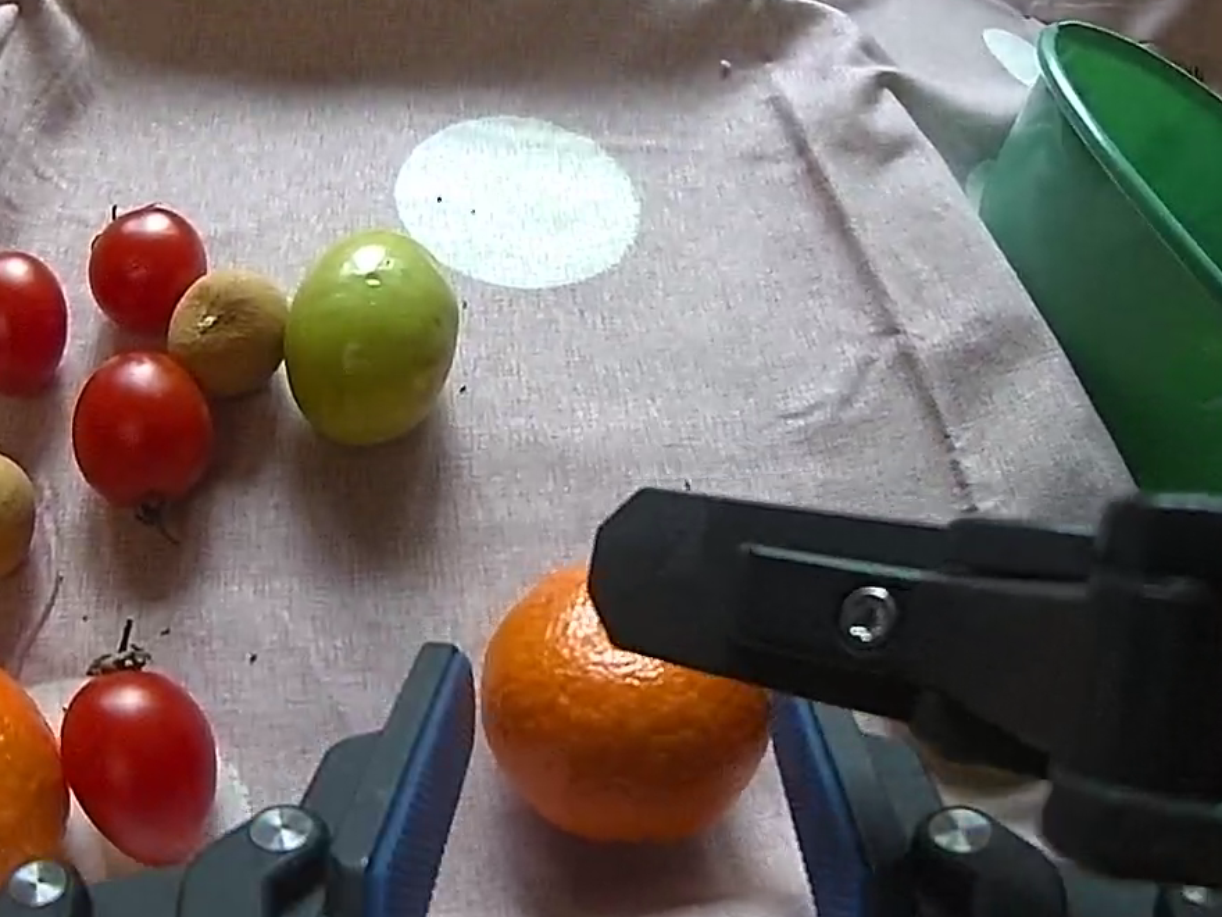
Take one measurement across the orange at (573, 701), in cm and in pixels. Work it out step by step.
Actual span ≈ 4.3 cm
Endpoints: (486, 642), (729, 807)
Span in the image = sqrt((729 - 486)^2 + (807 - 642)^2) = 294 px
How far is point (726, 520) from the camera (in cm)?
8.5
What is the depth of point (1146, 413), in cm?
18.5
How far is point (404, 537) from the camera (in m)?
0.160
